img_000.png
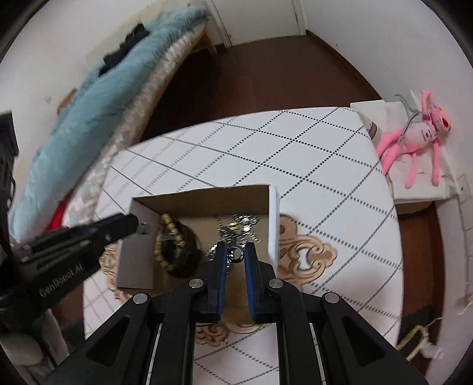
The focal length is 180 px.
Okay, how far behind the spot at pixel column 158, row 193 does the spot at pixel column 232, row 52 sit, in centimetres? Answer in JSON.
{"value_cm": 111.0}

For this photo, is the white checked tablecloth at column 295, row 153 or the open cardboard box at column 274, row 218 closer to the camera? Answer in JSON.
{"value": "open cardboard box"}

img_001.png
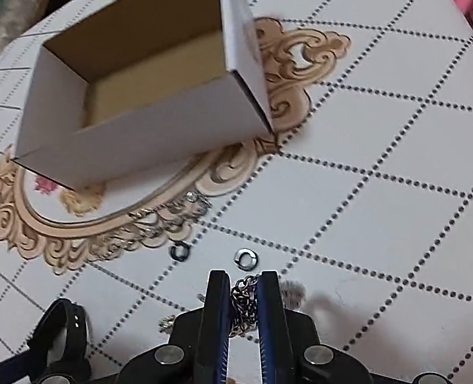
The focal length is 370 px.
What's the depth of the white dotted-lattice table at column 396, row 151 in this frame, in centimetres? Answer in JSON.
{"value_cm": 20.8}

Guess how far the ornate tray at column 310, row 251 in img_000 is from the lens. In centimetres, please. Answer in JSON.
{"value_cm": 18.7}

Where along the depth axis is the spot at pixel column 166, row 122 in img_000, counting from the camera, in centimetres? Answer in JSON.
{"value_cm": 114.7}

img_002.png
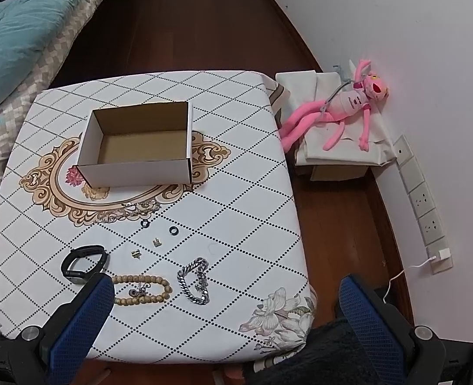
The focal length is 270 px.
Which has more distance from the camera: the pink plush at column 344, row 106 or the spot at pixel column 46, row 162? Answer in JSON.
{"value": "pink plush at column 344, row 106"}

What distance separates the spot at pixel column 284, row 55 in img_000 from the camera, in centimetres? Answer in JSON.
{"value_cm": 113.7}

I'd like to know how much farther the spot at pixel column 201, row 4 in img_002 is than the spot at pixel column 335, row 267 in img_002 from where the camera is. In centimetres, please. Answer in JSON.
{"value_cm": 80.5}

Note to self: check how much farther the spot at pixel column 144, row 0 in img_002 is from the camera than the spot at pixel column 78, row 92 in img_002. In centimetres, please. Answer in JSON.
{"value_cm": 114.3}

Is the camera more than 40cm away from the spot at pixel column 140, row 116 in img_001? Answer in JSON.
{"value": false}

